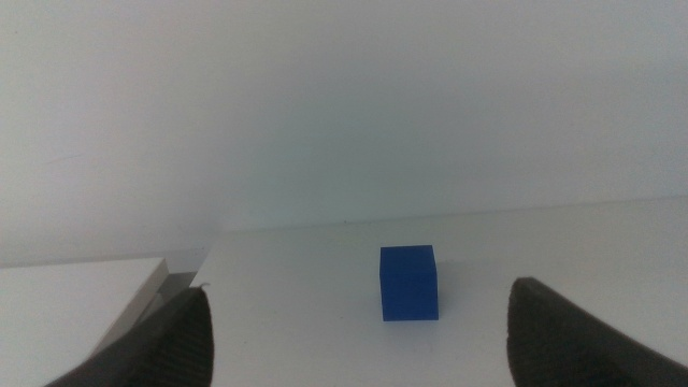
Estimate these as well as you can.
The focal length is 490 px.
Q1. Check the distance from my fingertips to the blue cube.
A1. Approx. 33.0 centimetres

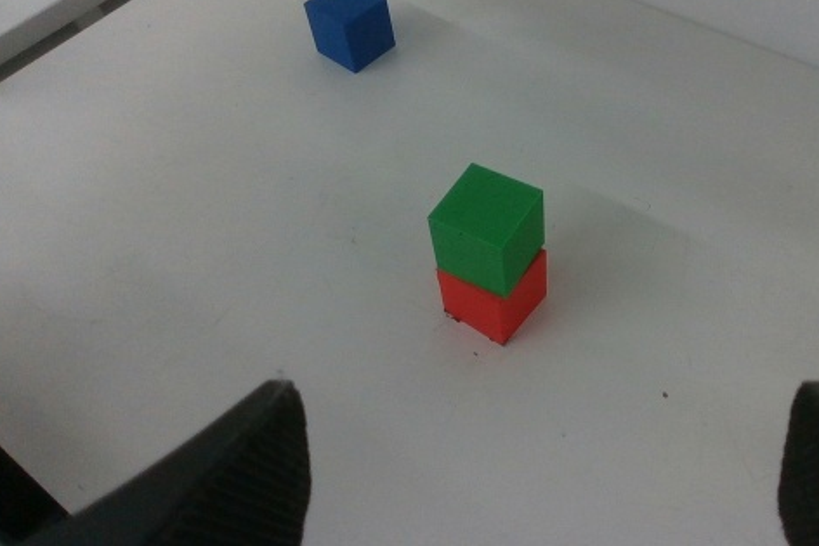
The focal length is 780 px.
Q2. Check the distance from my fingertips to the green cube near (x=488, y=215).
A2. Approx. 33.5 centimetres

